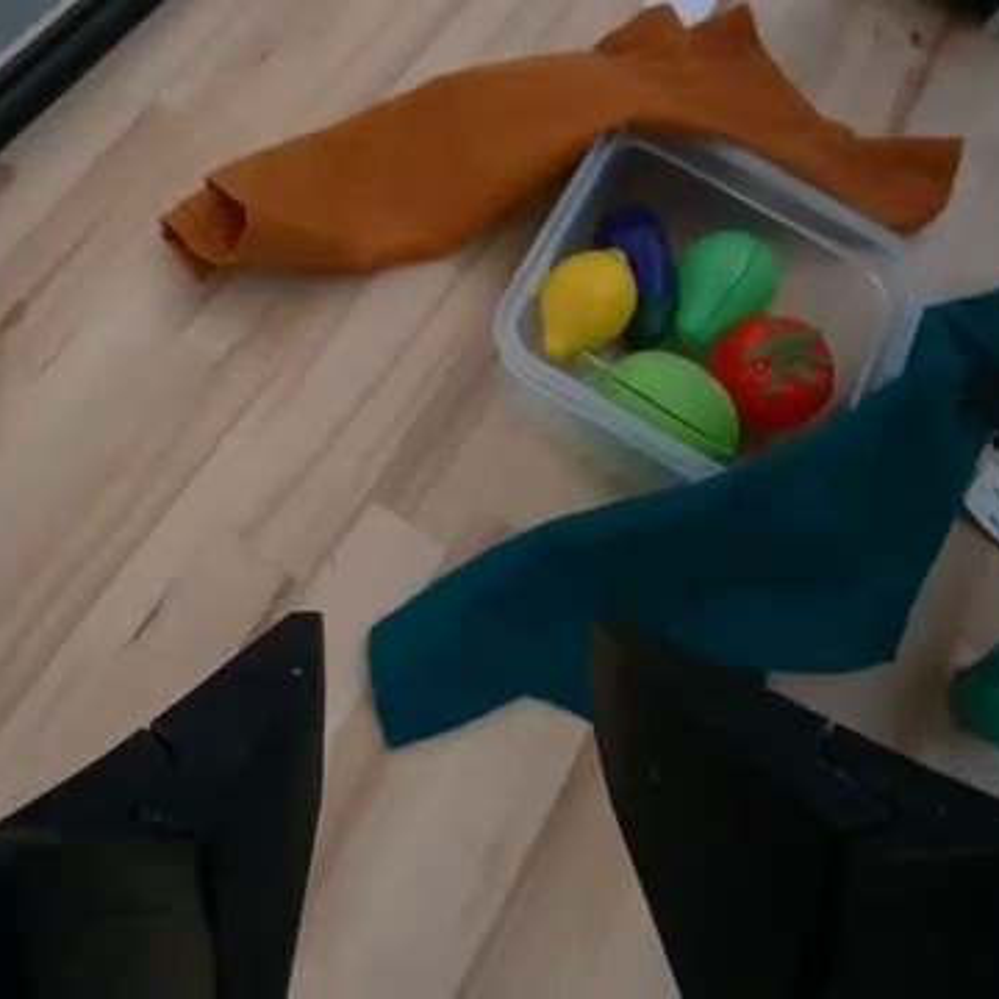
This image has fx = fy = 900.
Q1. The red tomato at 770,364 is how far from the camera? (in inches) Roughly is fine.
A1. Approximately 16 in.

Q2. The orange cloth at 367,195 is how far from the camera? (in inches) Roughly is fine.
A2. Approximately 18 in.

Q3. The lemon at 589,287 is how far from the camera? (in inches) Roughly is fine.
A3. Approximately 17 in.

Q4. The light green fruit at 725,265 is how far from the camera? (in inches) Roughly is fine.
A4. Approximately 17 in.

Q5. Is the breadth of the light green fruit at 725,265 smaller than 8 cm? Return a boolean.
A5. True

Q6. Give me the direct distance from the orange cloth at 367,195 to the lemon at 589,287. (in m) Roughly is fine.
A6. Somewhere around 0.12 m.

